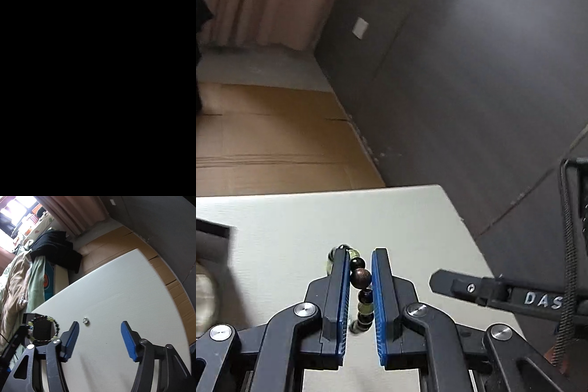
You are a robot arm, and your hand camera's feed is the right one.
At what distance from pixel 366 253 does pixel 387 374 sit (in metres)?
0.117

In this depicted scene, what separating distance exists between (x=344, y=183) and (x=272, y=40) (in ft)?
3.246

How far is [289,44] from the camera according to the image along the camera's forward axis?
1.286m

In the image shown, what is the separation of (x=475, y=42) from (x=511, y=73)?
15.6cm

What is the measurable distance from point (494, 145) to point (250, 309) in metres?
0.661

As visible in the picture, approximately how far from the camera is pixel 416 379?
198 millimetres

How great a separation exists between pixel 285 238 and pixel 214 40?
1.383 m

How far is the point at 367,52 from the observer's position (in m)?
1.057

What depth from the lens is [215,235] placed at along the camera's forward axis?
0.478 feet

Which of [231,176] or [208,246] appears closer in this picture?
[208,246]

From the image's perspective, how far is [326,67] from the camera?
1.332 m

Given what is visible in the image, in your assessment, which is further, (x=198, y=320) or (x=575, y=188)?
(x=575, y=188)

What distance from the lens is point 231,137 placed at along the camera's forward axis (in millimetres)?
806

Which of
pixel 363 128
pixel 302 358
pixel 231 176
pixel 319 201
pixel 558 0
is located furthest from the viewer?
pixel 363 128

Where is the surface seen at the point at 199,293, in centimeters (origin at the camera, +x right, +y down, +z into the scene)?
(-11.3, 6.1, 12.6)

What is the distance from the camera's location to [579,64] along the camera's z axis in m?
0.463

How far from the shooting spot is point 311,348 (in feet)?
0.207

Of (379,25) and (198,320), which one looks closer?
(198,320)

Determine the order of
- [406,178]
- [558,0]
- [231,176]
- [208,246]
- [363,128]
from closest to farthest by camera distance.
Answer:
[208,246] < [558,0] < [231,176] < [406,178] < [363,128]

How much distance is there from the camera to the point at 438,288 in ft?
0.609

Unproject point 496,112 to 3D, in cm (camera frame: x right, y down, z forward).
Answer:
(27.8, -21.2, 65.7)

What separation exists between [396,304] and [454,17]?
88.1 cm

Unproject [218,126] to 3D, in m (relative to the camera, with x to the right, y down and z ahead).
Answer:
(-0.609, -0.246, 0.802)
